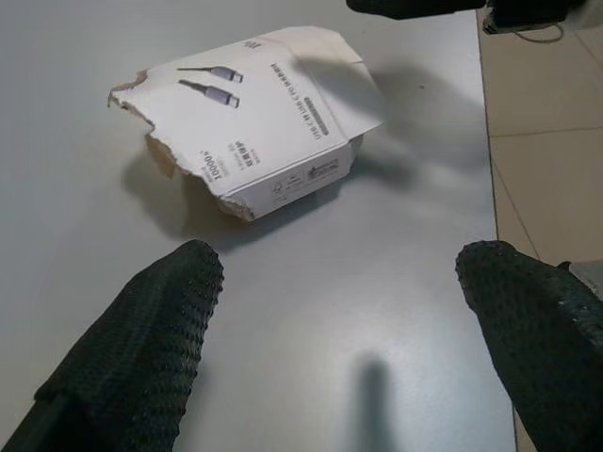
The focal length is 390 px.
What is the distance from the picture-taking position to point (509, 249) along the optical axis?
0.285 ft

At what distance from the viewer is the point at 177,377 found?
2.81 inches

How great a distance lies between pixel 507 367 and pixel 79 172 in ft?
0.721

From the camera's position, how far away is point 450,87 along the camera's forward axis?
242mm

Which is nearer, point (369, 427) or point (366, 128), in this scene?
point (369, 427)

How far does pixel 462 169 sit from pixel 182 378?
18.4 cm

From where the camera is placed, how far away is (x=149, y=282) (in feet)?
0.239

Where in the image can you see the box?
(250, 123)

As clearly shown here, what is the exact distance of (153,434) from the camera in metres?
0.064

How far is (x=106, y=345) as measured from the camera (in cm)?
6.1

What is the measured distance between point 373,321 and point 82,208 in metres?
0.158

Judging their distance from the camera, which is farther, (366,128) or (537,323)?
(366,128)

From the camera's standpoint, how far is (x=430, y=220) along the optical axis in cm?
19.2

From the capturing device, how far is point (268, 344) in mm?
162

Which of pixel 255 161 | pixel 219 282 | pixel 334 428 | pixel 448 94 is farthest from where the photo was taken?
pixel 448 94

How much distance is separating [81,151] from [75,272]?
0.078 m

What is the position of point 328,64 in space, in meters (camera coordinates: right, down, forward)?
(0.012, -0.082, 0.195)

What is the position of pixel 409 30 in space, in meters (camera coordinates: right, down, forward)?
(0.075, -0.140, 0.274)
